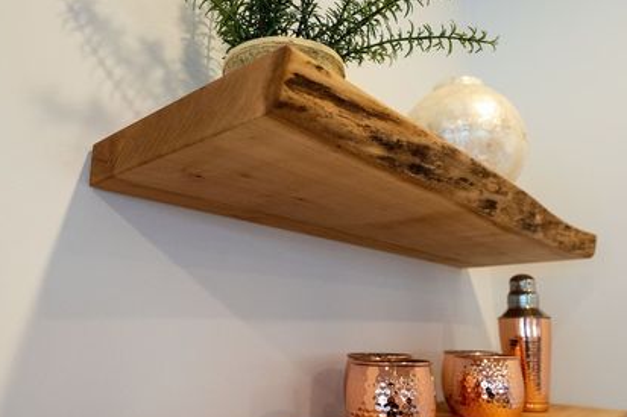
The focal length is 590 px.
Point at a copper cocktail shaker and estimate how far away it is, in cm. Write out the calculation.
Pixel: (529, 340)
Edge pixels: (518, 275), (541, 411)
Apparent size = sqrt((541 - 518)^2 + (411 - 275)^2) = 138 px
True size ≈ 21.8 cm
Depth = focal length * true size / apparent size = 590 * 21.8 / 138 = 93.2 cm
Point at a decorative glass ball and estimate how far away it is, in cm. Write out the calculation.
Pixel: (475, 123)
Edge pixels: (428, 93), (524, 156)
Apparent size = sqrt((524 - 428)^2 + (156 - 93)^2) = 115 px
True size ≈ 15.2 cm
Depth = focal length * true size / apparent size = 590 * 15.2 / 115 = 78.0 cm
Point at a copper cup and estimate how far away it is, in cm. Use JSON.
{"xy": [390, 405], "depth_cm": 58.3}
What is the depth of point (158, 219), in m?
0.647
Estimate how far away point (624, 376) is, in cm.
105.5
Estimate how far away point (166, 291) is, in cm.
64.5
